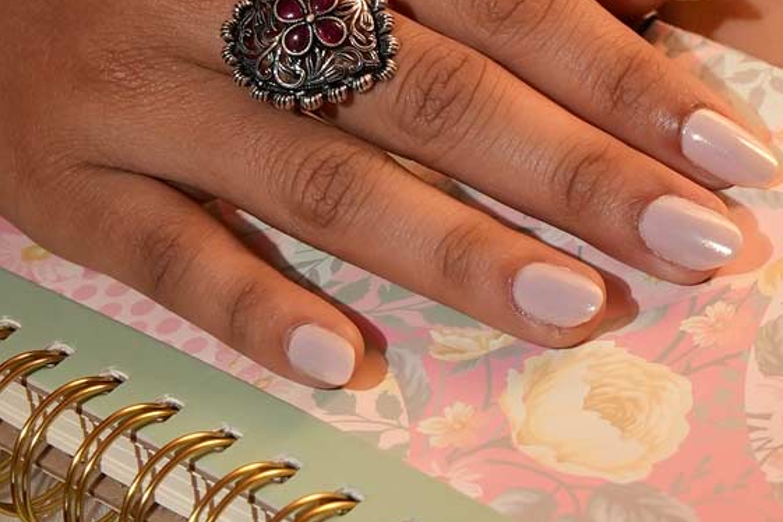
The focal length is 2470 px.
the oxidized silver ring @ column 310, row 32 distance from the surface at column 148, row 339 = 5.7 cm
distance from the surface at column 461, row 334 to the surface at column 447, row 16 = 5.5 cm
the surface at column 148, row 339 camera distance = 40.5 cm
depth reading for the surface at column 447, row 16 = 41.6 cm
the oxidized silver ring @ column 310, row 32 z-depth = 40.6 cm
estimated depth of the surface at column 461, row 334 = 39.7 cm
